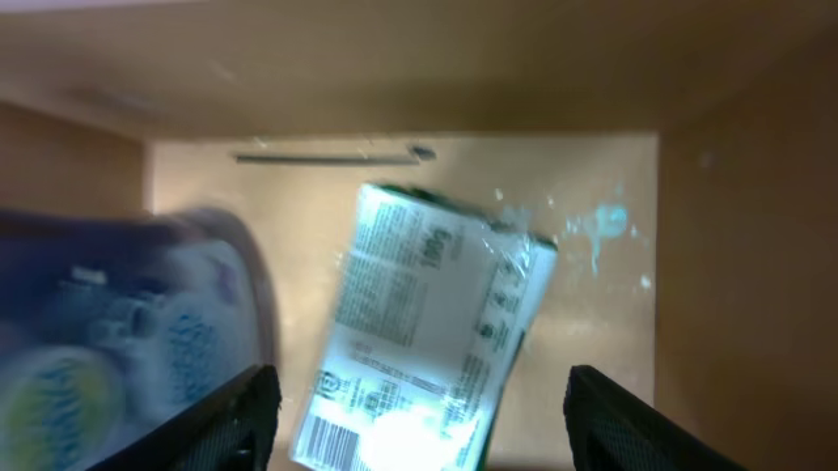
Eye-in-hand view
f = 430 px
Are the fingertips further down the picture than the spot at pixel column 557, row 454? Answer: no
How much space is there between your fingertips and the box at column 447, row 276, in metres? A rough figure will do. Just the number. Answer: 0.03
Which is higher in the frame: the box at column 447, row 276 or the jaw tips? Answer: the box at column 447, row 276
